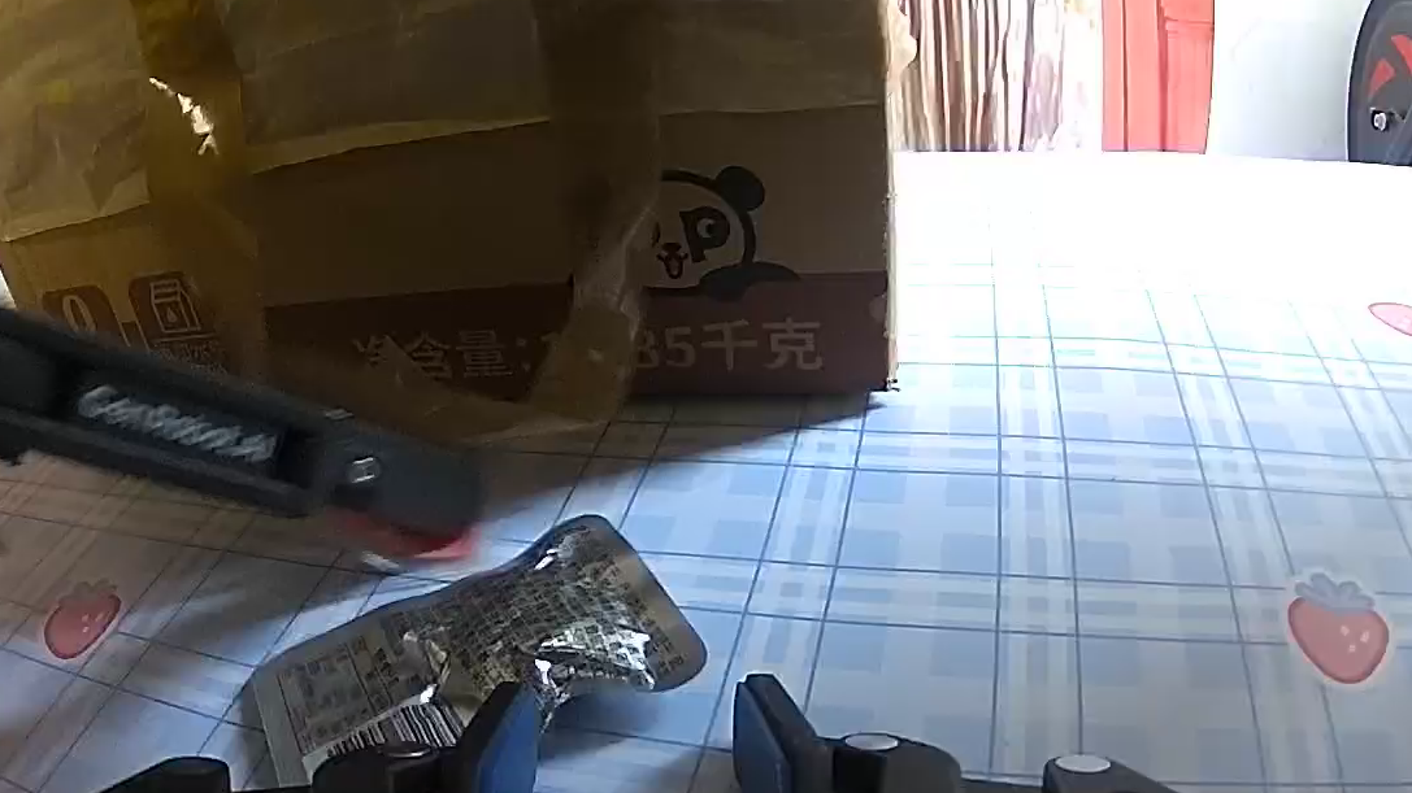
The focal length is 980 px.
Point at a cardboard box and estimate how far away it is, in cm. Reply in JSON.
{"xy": [403, 11], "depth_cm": 20.8}
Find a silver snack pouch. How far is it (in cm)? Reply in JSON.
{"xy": [576, 614], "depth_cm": 16.7}
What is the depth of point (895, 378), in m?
0.25
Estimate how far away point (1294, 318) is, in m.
0.25
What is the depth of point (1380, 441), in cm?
20.1
